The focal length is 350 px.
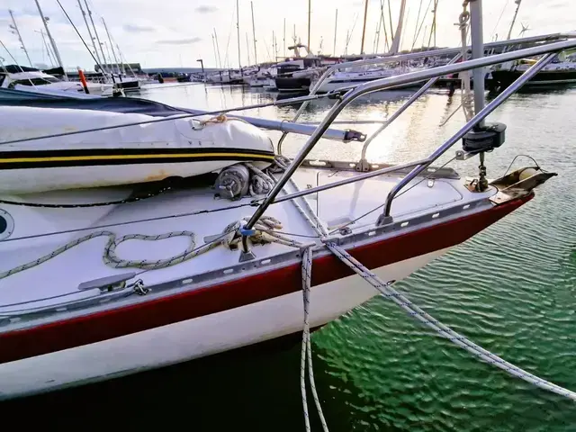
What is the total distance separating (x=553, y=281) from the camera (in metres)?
5.04

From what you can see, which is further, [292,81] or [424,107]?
[292,81]

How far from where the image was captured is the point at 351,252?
270cm

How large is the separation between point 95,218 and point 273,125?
1933mm

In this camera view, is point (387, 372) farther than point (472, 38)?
Yes

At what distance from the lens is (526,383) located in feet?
11.4

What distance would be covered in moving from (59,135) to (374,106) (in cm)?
2865

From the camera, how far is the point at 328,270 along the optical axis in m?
2.69

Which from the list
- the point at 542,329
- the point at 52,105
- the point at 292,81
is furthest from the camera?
the point at 292,81

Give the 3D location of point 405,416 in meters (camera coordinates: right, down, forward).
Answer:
(1.09, 1.87, 3.22)

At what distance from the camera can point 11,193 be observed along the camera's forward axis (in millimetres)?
2641

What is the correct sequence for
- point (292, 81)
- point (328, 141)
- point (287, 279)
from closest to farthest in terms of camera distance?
point (287, 279)
point (328, 141)
point (292, 81)

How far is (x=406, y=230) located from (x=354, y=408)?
1829mm

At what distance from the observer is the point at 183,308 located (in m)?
2.45

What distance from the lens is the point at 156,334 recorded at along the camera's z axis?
2520 mm

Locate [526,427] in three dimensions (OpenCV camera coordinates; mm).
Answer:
(2124, 1876, 3074)

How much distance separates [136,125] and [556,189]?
928cm

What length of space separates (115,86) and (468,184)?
2068 cm

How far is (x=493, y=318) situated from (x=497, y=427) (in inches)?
62.5

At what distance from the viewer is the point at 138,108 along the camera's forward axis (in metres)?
3.50

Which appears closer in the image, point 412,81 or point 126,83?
point 412,81

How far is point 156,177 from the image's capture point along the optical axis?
292cm

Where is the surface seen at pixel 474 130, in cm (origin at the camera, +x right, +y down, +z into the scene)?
(150, -69, 279)
